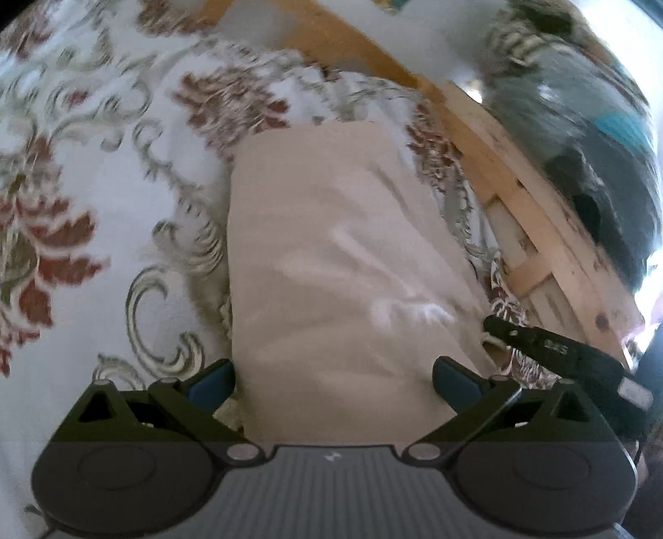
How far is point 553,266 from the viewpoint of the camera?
1.461 feet

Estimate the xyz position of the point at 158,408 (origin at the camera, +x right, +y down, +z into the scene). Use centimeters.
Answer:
(-5.3, 4.1, 7.6)

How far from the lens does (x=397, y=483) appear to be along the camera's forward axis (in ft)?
0.155

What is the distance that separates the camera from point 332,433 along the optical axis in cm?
11.7

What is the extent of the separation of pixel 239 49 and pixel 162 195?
37.3 cm

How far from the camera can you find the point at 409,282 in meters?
0.170

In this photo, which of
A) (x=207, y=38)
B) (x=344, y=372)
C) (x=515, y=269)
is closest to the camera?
(x=344, y=372)

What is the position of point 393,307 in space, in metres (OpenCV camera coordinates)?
(0.030, 0.019, 0.149)

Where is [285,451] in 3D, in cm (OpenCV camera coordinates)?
(-1.0, 3.9, 5.8)

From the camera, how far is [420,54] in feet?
2.066

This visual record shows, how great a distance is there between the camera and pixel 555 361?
0.158 metres

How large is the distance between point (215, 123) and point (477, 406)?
35.0cm

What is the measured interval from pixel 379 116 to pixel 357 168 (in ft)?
1.077

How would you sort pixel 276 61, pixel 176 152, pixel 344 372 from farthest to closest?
pixel 276 61, pixel 176 152, pixel 344 372

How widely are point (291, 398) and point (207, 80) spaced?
38.3 centimetres

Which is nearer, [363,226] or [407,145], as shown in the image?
[363,226]

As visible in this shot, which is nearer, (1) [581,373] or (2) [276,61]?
(1) [581,373]

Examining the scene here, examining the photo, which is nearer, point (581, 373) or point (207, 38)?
point (581, 373)

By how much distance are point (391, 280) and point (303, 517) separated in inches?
5.29

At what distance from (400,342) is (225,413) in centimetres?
9.6

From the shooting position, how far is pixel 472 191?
557mm

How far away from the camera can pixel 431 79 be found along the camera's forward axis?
0.697 m

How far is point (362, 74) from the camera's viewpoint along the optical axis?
23.15 inches
